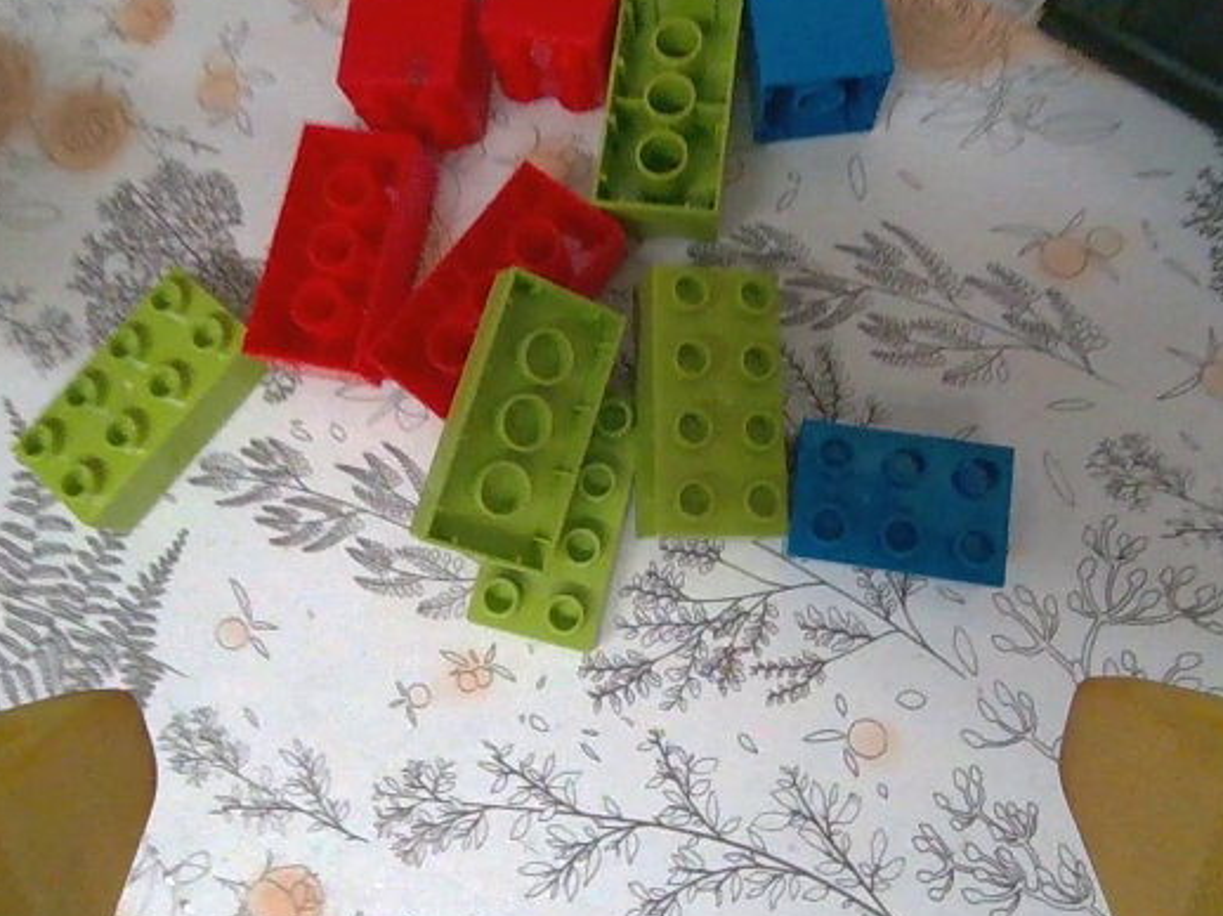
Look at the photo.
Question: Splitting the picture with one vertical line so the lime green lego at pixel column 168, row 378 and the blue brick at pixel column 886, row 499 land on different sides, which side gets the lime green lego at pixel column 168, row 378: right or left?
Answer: Left.

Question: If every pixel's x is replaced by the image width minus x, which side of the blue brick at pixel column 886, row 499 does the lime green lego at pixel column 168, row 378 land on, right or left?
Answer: Right.

